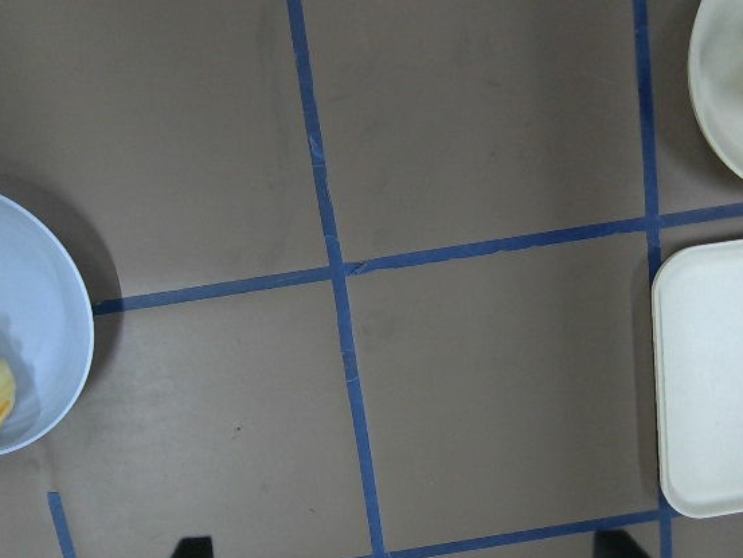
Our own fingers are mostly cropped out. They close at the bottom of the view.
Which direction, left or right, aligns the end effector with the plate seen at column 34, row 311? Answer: Left, that's it.
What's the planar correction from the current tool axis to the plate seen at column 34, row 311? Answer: Go 24.8 cm to the left and 3.3 cm up.
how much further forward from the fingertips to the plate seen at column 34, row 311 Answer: About 30.5 cm along the axis.
